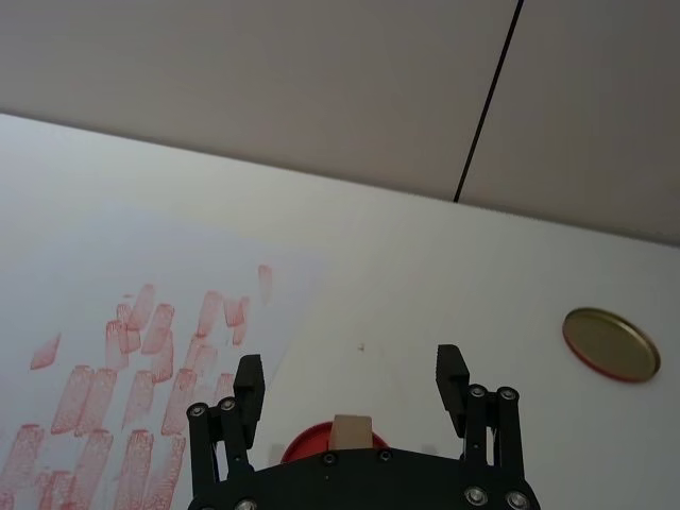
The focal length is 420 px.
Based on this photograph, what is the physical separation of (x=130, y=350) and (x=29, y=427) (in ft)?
0.20

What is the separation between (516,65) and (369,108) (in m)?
0.13

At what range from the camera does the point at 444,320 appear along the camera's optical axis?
0.31 metres

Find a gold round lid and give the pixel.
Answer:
(610,341)

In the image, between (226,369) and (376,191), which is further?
(376,191)

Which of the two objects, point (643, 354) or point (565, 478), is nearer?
point (565, 478)

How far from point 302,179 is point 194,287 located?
0.546 feet

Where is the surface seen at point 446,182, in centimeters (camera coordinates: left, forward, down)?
(-11.0, 42.0, -7.3)

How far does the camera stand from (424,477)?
0.333ft

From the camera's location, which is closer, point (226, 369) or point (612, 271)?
point (226, 369)

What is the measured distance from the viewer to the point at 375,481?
10.0 cm

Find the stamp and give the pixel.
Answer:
(353, 434)

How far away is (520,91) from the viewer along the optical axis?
35.2 cm

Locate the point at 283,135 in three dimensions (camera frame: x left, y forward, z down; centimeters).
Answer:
(5.5, 43.0, -12.3)

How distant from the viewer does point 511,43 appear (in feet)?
1.08

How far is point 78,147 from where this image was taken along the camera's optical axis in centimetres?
41.9

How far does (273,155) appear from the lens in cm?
44.7

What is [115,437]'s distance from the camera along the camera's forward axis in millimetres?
222

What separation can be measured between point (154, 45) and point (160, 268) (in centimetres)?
23.4
